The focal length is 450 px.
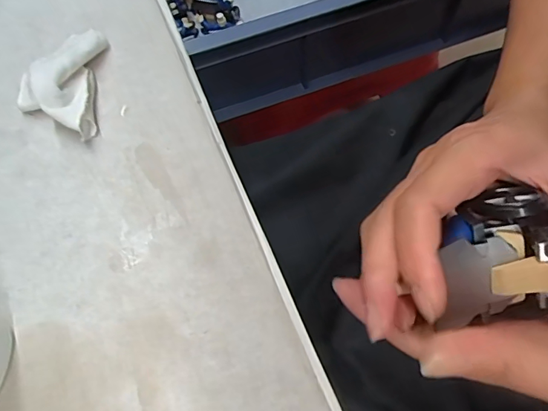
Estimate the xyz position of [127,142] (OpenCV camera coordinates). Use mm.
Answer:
(-68, -29, 209)

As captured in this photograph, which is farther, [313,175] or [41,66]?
[313,175]

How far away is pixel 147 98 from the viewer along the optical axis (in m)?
0.219

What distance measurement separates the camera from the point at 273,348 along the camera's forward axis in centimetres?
16.9

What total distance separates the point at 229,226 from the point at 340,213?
0.440ft

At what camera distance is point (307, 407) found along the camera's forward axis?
15.9cm

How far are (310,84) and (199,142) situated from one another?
34.0 cm

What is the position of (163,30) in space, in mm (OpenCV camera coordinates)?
(-58, -92, 235)

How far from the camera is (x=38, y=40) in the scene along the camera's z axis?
239mm

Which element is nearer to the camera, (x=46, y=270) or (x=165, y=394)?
(x=165, y=394)

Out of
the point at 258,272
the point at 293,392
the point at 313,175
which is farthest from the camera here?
the point at 313,175

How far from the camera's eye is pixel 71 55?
0.713ft

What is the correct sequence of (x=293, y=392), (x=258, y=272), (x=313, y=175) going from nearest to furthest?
(x=293, y=392), (x=258, y=272), (x=313, y=175)

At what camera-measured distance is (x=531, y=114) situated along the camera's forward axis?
18.5 centimetres

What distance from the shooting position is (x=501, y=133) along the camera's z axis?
0.583 feet

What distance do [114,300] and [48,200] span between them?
2.30 inches

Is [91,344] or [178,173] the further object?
[178,173]

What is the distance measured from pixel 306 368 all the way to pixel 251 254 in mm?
49

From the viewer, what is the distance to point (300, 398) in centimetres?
16.0

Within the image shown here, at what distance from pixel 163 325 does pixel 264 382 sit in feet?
0.147

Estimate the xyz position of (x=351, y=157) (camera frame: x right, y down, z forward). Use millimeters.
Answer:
(54, -34, 314)

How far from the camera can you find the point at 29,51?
0.238 metres

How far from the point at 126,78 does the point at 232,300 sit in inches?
4.93
